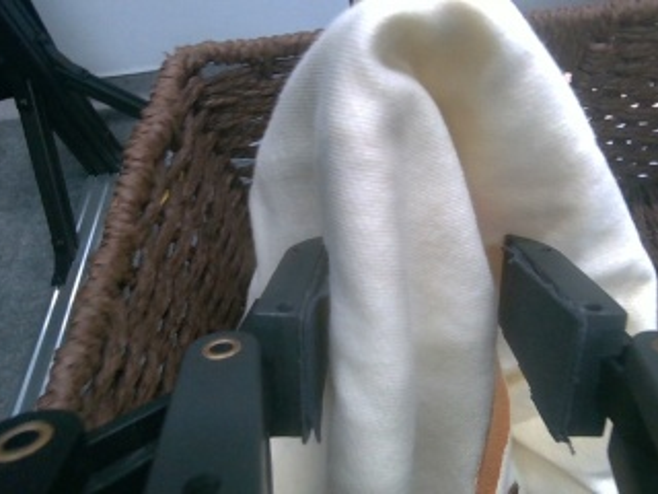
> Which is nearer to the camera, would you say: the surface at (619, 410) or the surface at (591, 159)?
surface at (619, 410)
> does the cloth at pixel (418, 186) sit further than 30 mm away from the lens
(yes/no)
Yes.
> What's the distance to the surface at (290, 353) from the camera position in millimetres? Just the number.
73
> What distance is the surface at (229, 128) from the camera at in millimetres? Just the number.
199
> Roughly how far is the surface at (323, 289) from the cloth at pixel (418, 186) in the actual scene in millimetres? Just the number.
27
